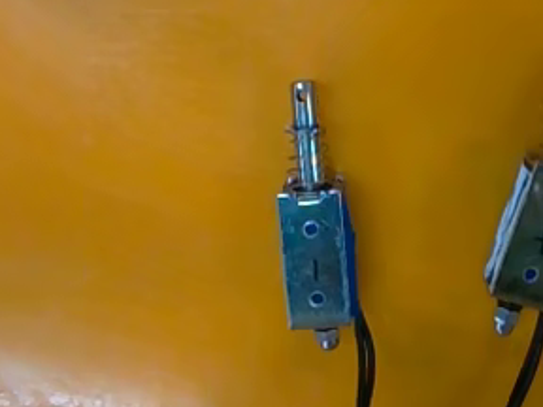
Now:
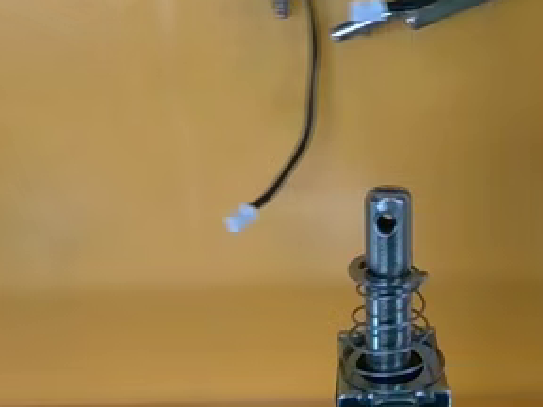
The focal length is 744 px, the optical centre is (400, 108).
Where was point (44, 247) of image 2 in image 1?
out of view
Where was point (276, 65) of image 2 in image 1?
[456, 379]
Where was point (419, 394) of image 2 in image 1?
moved
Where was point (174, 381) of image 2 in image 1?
out of view
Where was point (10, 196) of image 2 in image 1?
out of view
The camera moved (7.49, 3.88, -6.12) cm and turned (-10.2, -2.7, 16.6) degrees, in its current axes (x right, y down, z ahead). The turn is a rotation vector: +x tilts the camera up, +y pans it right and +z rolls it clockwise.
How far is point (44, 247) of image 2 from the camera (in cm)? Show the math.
Match in image 1: out of view, so can't triangulate
Depth by eye ≈ 26.2 cm
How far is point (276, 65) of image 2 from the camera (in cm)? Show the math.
Match in image 1: (456, 379)
Lens distortion: small
With the camera's turn undone = (456, 379) rotated by (10.2, 2.7, -16.6) degrees = (542, 209)
Shift in x = 542 - 276 = 266 px
Pixels from centre = 542 - 400 = 142 px
Depth = (focal length · move right - pixels from centre · move ahead) / shift = (744 · 7.49 - 142 · (-6.12)) / 266 = (5572.56 - (-869.04)) / 266 = 6441.6 / 266 = 24.2 cm
